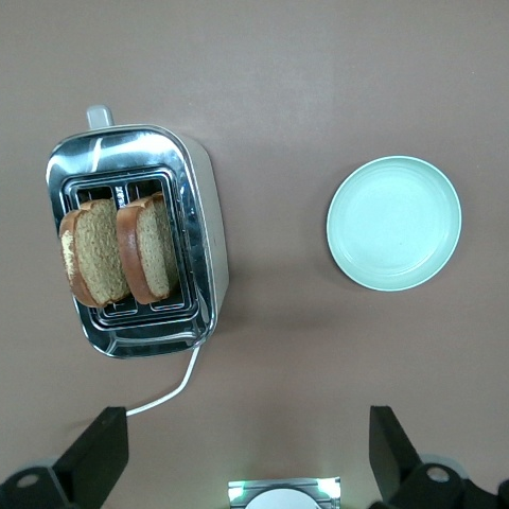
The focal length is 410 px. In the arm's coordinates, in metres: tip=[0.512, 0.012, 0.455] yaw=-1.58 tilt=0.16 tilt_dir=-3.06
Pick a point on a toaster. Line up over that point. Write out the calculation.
Toaster: at (120, 163)
Spot straight below the gripper: (263, 224)
Offset right in the picture ≈ -0.139 m
Offset up in the picture ≈ 0.095 m
Picture right, in the arm's axes = (cos(yaw), sin(yaw)) = (cos(-1.58), sin(-1.58)) = (-0.009, -1.000)
Picture up, in the arm's axes = (-sin(yaw), cos(yaw)) = (1.000, -0.009)
Move = offset right · picture right + offset up · picture up = -0.139 · (-0.009, -1.000) + 0.095 · (1.000, -0.009) = (0.096, 0.138) m
Goal = tip + move = (0.512, 0.012) + (0.096, 0.138) = (0.608, 0.150) m
Length of the move = √(0.096² + 0.138²) = 0.168 m
Lined up already (within 0.02 m)? 0.168 ≥ 0.02, so no
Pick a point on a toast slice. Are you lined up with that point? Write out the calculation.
Toast slice: at (89, 248)
Spot straight below the gripper: (263, 224)
Offset right in the picture ≈ -0.169 m
Offset up in the picture ≈ 0.014 m, after correcting for the viewing angle (in raw pixels, the point is below the landing spot)
Picture right, in the arm's axes = (cos(yaw), sin(yaw)) = (cos(-1.58), sin(-1.58)) = (-0.009, -1.000)
Picture up, in the arm's axes = (-sin(yaw), cos(yaw)) = (1.000, -0.009)
Move = offset right · picture right + offset up · picture up = -0.169 · (-0.009, -1.000) + 0.014 · (1.000, -0.009) = (0.016, 0.169) m
Goal = tip + move = (0.512, 0.012) + (0.016, 0.169) = (0.528, 0.181) m
Length of the move = √(0.016² + 0.169²) = 0.170 m
Lined up (within 0.02 m)? 0.170 ≥ 0.02, so no
